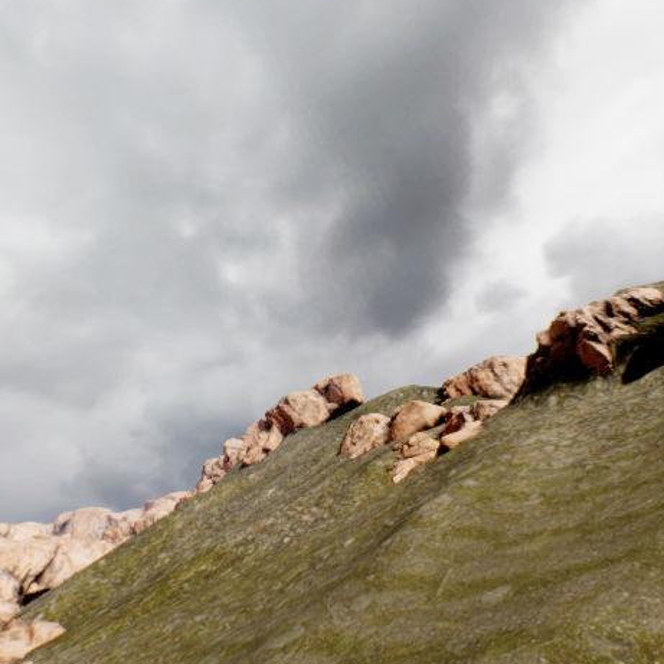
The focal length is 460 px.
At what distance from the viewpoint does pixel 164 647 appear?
2409cm

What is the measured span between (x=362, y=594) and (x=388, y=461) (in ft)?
141

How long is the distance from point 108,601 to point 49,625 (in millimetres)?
8814

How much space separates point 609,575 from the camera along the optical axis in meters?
8.56

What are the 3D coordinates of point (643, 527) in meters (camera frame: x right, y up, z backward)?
(6.80, -4.33, -10.52)

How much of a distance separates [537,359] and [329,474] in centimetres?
3981

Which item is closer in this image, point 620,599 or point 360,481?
point 620,599

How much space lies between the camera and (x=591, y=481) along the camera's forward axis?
1712 cm

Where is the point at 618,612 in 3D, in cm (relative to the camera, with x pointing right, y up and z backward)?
(426, -422, -715)

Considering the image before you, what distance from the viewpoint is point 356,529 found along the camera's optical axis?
30285mm

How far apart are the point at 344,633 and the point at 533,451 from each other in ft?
47.9

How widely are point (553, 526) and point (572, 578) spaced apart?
516 cm

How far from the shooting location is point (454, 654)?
8.31 m

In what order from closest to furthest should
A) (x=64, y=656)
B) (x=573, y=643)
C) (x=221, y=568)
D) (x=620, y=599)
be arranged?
1. (x=573, y=643)
2. (x=620, y=599)
3. (x=64, y=656)
4. (x=221, y=568)

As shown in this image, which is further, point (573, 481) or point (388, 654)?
point (573, 481)

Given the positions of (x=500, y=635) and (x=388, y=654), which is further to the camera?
(x=388, y=654)

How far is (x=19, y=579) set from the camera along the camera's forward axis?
7144cm

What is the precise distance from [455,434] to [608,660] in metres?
29.2

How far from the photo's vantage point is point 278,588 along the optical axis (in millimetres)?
25905

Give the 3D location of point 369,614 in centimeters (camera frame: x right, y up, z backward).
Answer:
(101, -792, -1302)

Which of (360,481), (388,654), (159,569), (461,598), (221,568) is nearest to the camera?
(388,654)

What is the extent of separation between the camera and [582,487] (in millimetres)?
16932

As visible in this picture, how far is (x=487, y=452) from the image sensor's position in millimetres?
26049
